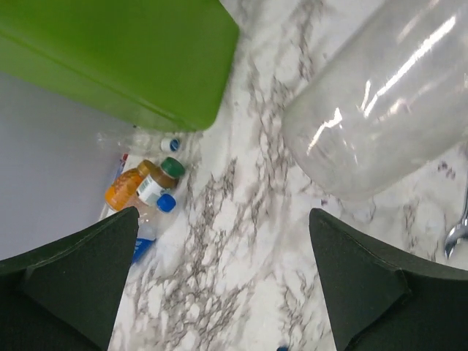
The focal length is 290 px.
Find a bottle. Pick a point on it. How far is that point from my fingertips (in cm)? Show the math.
Where the fingertips would meet: pixel (223, 215), depth ≈ 14.9 cm
Bottle: pixel (124, 186), depth ≈ 55.9 cm
Ahead = object depth - fingertip depth = 55.9 - 14.9 = 41.0 cm
Right of the fingertips ≈ -21.2 cm
Down from the fingertips ≈ -0.4 cm
Total distance = √(ahead² + right² + down²) = √(41.0² + (-21.2)² + (-0.4)²) = 46.2 cm
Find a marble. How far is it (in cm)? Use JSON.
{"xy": [228, 281], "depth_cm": 43.2}
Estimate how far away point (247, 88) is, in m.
0.510
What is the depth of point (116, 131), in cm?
64.8
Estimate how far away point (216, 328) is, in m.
0.423
